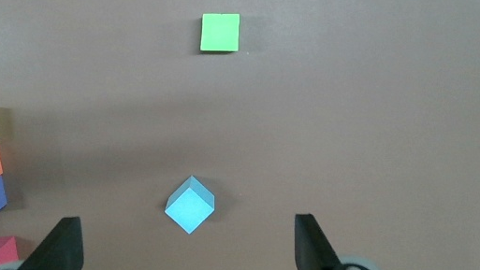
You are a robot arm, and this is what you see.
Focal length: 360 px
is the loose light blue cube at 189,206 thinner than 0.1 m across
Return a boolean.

true

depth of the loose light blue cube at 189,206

approx. 60.6 cm

